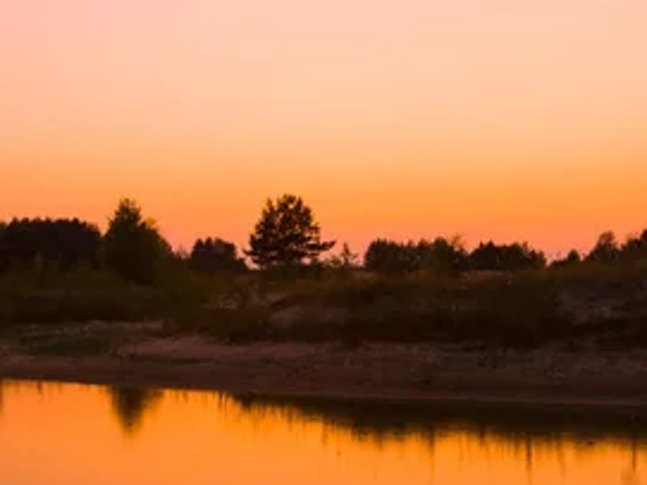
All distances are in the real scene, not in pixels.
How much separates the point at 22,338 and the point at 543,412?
38.6 meters

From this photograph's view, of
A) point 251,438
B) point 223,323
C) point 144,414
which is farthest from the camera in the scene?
point 223,323

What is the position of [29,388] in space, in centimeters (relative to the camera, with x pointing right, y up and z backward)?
(-1005, -499, -4257)

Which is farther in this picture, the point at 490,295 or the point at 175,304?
the point at 175,304

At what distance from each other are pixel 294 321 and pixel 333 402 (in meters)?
11.7

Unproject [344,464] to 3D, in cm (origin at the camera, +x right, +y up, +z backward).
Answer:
(42, -437, -2457)

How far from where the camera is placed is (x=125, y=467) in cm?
2452

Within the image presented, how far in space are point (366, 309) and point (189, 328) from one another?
379 inches

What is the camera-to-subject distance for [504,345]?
41.3 meters

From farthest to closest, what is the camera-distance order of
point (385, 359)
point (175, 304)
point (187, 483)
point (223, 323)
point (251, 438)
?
1. point (175, 304)
2. point (223, 323)
3. point (385, 359)
4. point (251, 438)
5. point (187, 483)

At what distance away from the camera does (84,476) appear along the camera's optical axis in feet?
76.9

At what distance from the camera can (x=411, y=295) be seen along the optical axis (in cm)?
4694

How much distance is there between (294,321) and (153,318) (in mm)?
30869

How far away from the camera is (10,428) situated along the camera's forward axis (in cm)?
3090

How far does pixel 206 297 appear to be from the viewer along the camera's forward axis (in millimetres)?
68206

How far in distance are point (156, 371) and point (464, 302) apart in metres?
11.3

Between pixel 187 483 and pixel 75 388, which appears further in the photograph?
pixel 75 388

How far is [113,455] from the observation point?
26.2 meters

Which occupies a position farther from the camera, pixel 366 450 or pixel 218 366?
pixel 218 366

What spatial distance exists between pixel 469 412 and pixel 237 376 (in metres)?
11.2

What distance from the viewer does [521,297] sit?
144 ft

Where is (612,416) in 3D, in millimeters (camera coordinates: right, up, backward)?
(7357, -4446, -31920)

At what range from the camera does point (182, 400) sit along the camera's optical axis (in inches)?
1485
